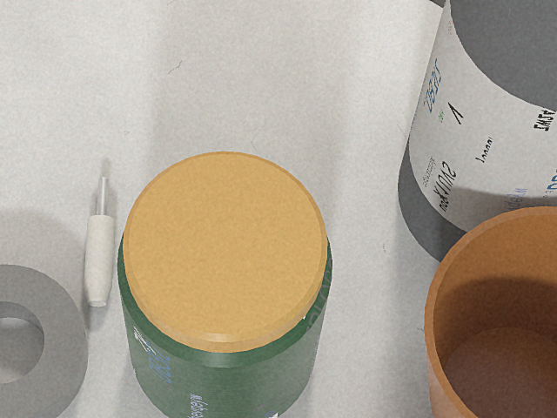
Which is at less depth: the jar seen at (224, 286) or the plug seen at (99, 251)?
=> jar
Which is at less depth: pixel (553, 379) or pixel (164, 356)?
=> pixel (164, 356)
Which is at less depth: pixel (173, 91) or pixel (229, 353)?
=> pixel (229, 353)
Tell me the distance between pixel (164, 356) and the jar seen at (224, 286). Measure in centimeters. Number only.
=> 3.6
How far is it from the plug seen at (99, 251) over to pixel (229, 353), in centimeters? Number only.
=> 11.9
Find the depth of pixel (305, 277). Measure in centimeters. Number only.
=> 49.4
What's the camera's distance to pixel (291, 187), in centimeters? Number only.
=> 50.6
